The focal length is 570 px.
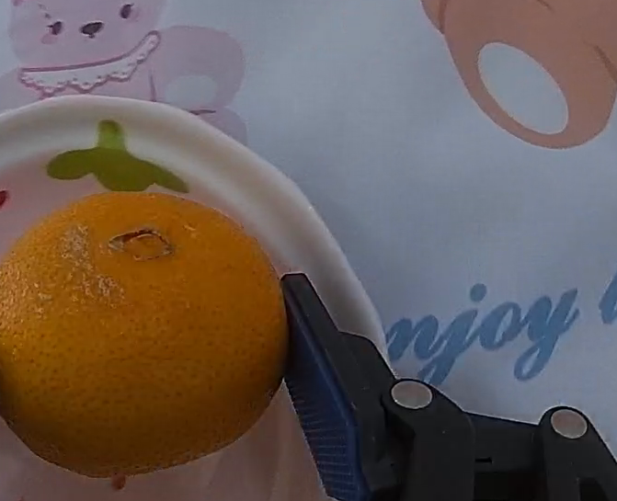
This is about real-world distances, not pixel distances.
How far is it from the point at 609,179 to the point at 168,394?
113 millimetres

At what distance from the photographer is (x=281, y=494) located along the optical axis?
0.142 m

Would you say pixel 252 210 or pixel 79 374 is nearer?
pixel 79 374

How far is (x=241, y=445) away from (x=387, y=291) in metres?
0.057

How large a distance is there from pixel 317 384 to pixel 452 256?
0.058m

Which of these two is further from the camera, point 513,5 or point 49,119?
point 49,119

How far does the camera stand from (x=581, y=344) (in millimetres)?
126

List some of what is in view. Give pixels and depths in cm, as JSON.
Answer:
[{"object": "big orange", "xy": [132, 340], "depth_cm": 8.9}]

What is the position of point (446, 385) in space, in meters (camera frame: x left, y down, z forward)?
(-0.035, 0.033, 0.134)

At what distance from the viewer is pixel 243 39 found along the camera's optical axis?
6.33 inches

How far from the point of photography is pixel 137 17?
17.3 centimetres

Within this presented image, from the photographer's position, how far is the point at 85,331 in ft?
0.289

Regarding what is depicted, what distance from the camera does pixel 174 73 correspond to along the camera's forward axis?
0.167 m

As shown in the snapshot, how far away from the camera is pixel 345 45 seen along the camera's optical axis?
15.1 centimetres

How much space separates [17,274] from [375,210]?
8.7 centimetres

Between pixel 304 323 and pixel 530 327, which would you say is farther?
pixel 530 327

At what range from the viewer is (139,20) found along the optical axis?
6.80 inches

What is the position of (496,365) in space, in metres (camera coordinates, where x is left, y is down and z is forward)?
(-0.047, 0.029, 0.131)
